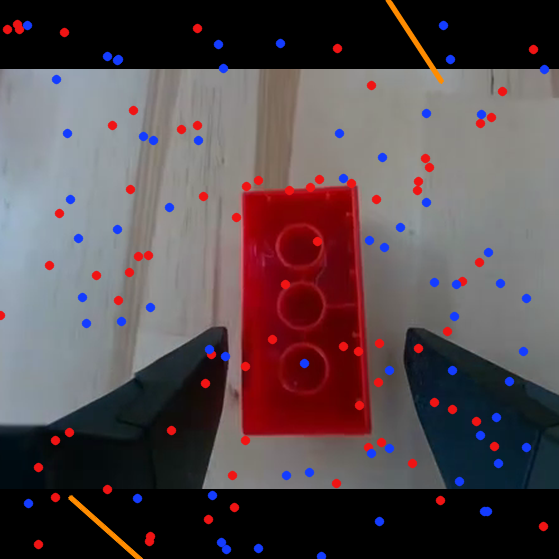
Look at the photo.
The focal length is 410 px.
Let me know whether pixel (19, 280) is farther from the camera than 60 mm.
yep
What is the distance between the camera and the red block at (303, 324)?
106 mm
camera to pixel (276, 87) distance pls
145 mm
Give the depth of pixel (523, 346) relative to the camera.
119 mm
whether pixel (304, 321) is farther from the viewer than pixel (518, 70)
nope
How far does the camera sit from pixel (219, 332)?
100 mm
